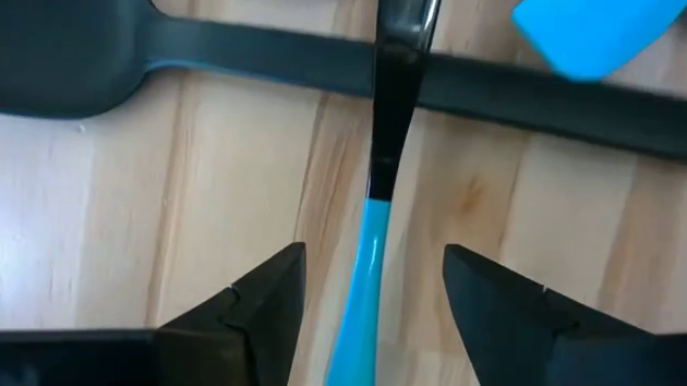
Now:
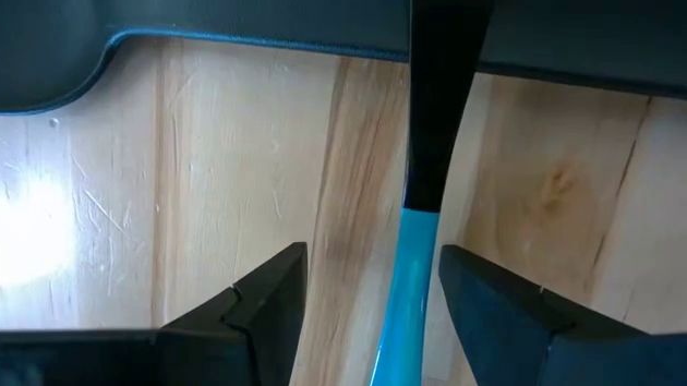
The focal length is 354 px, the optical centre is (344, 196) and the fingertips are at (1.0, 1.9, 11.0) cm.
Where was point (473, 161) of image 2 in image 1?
[415, 173]
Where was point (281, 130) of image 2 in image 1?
[274, 143]
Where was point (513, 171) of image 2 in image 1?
[441, 181]
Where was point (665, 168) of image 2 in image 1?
[539, 181]
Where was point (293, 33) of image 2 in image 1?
[290, 73]
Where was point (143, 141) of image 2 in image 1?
[159, 147]
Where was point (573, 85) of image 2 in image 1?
[480, 121]
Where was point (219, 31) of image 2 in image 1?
[236, 67]
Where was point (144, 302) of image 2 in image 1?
[142, 284]
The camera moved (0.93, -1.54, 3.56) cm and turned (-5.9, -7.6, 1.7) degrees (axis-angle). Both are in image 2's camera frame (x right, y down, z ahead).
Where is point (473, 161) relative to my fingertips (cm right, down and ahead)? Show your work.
In image 1: (415, 173)
Lens distortion: small
With the camera's turn undone = (415, 173) rotated by (5.9, 7.6, -1.7) degrees = (465, 131)
Parallax in y = 131 − 161 = -30 px
Pixels from centre = 131 − 196 = -65 px
Depth = (focal length × move down − pixels from centre × move ahead) / parallax = (354 × (-1.54) − (-65) × 3.56) / (-30) = (-545.16 − (-231.4)) / (-30) = -313.76 / (-30) = 10.5 cm
Right of the camera = (x − centre x) × depth / focal length = (473 − 344) × 10.5 / 354 = 3.8 cm
Down from the camera = (y − centre y) × depth / focal length = (161 − 196) × 10.5 / 354 = -1.0 cm
Offset = (right, down, depth) − fingertips = (3.8, -1.0, 10.5) − (1.0, 1.9, 11.0) = (2.8, -2.9, -0.5) cm
Between the fingers? no
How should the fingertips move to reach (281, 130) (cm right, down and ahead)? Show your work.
In image 1: (274, 143)
Lens distortion: small
With the camera's turn undone = (274, 143) rotated by (5.9, 7.6, -1.7) degrees = (319, 108)
Parallax in x = 319 − 281 = 38 px
Pixels from centre = 319 − 344 = -25 px
Depth = (focal length × move right − pixels from centre × move ahead) / parallax = (354 × 0.93 − (-25) × 3.56) / 38 = (329.22 − (-89)) / 38 = 418.22 / 38 = 11.0 cm
Right of the camera = (x − centre x) × depth / focal length = (281 − 344) × 11.0 / 354 = -2.0 cm
Down from the camera = (y − centre y) × depth / focal length = (130 − 196) × 11.0 / 354 = -2.1 cm
Offset = (right, down, depth) − fingertips = (-2.0, -2.1, 11.0) − (1.0, 1.9, 11.0) = (-3.0, -4.0, 0.0) cm
Between the fingers? no
